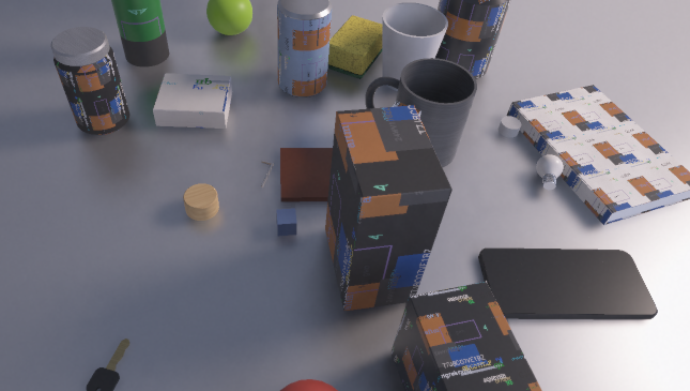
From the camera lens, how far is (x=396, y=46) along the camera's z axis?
0.679 metres

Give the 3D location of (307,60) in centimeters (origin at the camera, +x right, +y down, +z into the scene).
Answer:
(-4.6, -16.7, 66.4)

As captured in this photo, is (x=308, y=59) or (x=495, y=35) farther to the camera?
(x=495, y=35)

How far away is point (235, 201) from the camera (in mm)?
586

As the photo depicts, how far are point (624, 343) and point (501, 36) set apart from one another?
0.508 meters

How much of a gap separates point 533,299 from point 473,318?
14.6 cm

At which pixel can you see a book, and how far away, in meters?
[603,153], 0.654 meters

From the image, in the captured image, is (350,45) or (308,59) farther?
(350,45)

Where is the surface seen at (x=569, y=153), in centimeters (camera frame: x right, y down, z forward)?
(26.4, -5.0, 64.9)

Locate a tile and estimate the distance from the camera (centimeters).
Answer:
(305, 174), 61.2 centimeters

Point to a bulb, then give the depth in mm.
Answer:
(549, 170), 626 mm

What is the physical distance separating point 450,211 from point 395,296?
0.460 feet

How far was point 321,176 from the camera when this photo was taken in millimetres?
612

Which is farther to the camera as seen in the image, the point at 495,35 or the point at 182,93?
the point at 495,35

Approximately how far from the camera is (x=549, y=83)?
778 millimetres

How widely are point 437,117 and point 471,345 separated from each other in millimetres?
266

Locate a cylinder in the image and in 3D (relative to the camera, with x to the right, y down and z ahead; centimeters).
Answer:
[201, 201], at (-14.8, 0.6, 55.4)

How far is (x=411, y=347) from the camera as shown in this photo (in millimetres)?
431

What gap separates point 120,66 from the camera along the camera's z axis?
2.373ft

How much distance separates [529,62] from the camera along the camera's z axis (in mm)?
808

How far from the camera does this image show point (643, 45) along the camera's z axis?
2.835ft
